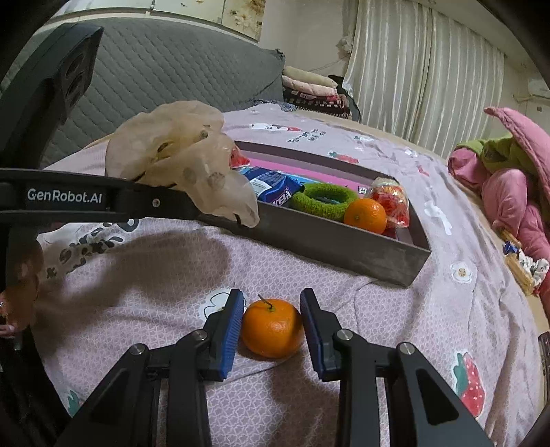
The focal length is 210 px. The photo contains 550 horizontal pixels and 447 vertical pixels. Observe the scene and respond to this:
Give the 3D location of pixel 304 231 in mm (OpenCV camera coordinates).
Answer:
(24, -7, 162)

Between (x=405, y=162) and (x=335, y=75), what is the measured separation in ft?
7.854

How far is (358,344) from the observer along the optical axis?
6.8 cm

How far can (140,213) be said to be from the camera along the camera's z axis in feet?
0.311

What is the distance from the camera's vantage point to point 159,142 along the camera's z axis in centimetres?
7.9

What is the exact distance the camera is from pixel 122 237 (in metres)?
0.167

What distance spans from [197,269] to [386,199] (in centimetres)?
18.2

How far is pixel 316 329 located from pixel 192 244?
127mm

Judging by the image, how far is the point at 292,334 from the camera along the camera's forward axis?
0.097 meters

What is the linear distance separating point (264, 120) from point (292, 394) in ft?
2.700

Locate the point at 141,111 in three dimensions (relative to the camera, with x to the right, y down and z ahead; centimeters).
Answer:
(-52.0, -50.8, 59.6)

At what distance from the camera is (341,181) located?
323 millimetres

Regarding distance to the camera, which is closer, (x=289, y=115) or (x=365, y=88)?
(x=289, y=115)

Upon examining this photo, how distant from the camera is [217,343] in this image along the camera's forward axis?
72 millimetres

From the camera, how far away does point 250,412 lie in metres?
0.078

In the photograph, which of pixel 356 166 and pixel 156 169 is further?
pixel 356 166

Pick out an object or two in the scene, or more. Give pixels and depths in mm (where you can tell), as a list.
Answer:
- orange [271, 329]: 95 mm
- scrunchie [307, 204]: 200 mm
- lid [343, 247]: 158 mm
- grey quilted headboard [154, 68]
- red candy bag [391, 203]: 180 mm
